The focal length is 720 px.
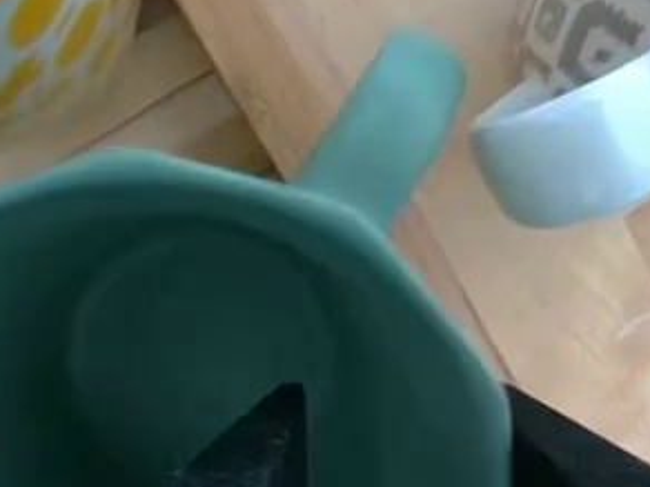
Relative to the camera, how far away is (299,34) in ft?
0.593

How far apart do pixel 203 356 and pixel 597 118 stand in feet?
0.338

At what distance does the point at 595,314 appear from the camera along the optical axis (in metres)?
0.194

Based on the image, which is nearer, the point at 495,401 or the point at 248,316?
the point at 495,401

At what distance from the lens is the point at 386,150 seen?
0.325ft

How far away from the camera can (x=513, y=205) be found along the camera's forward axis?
0.103m

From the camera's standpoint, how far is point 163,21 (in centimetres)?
17.0

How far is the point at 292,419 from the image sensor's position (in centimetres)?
9.1

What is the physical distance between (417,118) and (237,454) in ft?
0.169

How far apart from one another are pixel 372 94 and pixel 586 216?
0.033m

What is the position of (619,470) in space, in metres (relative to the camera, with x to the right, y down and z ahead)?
(0.031, 0.024, 0.075)

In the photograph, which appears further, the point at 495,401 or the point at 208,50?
the point at 208,50

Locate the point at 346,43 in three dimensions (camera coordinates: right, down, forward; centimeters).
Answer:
(0.5, -4.9, 18.2)

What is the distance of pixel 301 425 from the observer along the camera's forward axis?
0.308ft

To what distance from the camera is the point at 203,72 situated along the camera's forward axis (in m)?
0.173

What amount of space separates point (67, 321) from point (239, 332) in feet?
0.121

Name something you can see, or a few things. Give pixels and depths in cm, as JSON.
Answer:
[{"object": "handle", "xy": [372, 116], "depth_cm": 10.0}, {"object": "pale green mug", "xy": [92, 348], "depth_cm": 16.2}]
